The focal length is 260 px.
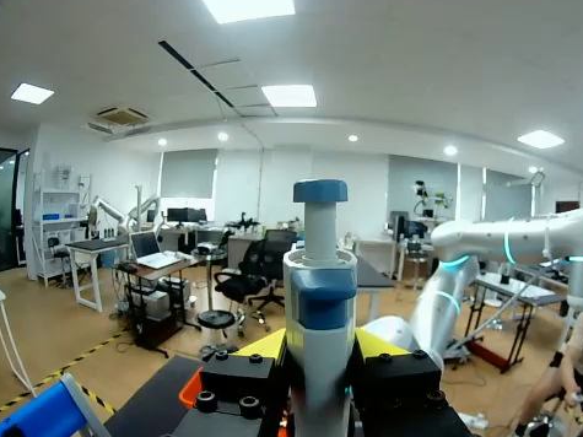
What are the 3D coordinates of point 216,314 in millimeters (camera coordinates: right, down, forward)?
(-640, 793, 2014)

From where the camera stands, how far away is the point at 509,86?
1.62 metres

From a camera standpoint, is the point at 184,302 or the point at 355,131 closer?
the point at 184,302

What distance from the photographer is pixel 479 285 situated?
191.8 cm

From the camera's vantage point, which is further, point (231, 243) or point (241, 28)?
point (231, 243)

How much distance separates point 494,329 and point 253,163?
5.23 metres

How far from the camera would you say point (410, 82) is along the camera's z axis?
2.25m

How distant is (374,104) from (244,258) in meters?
2.44

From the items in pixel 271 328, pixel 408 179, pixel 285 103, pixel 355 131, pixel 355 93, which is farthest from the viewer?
pixel 408 179

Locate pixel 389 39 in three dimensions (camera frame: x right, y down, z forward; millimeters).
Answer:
(727, -1436, 1602)

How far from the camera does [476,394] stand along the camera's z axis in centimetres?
122.0

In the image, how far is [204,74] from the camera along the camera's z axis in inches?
94.15

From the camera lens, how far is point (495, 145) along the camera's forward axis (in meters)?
3.20

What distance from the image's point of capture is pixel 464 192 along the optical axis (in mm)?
5003

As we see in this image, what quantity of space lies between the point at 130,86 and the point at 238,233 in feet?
9.37

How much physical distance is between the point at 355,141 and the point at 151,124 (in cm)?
372.0

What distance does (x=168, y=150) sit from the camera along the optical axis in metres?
5.65
